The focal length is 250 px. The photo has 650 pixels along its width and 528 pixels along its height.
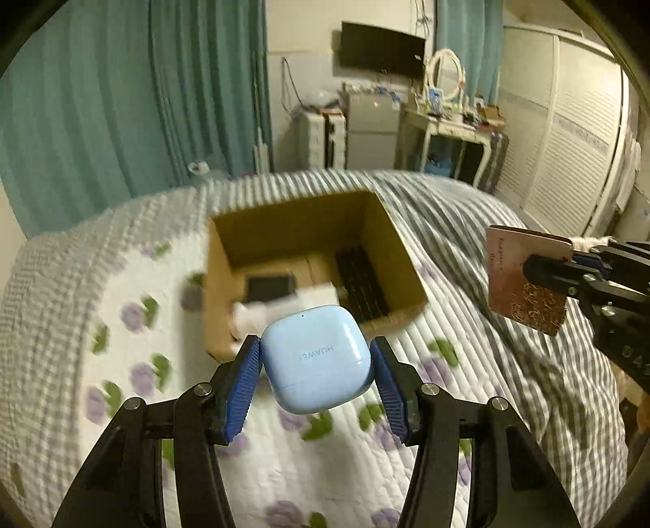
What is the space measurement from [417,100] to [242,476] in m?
2.276

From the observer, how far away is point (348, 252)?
0.378 meters

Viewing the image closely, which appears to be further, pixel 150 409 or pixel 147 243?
pixel 147 243

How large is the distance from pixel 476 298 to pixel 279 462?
335 millimetres

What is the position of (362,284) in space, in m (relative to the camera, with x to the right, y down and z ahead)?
(0.065, 0.010, 0.343)

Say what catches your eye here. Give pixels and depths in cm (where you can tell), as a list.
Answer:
- compact (516, 276)
- open cardboard box (406, 264): 26.1 cm
- dressing table (447, 122): 143.2 cm
- grey striped blanket (508, 366): 24.2 cm
- floral quilt (122, 325): 27.3 cm
- wall TV (382, 49)

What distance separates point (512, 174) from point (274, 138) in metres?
2.198

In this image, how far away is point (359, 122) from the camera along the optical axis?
1484 mm

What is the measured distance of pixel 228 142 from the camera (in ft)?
5.810

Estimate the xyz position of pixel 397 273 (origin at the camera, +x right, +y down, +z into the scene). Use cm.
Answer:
(9.7, -0.6, 28.6)

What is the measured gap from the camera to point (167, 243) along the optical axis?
1.282 feet

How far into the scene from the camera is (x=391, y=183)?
0.518 metres

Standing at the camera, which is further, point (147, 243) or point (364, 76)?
point (364, 76)

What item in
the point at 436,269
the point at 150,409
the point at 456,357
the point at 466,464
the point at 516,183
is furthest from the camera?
the point at 516,183

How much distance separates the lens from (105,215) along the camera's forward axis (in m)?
0.452

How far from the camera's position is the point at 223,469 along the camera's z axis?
7.48 inches

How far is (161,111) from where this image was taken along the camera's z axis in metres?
1.385

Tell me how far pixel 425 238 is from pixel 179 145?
2.136 metres
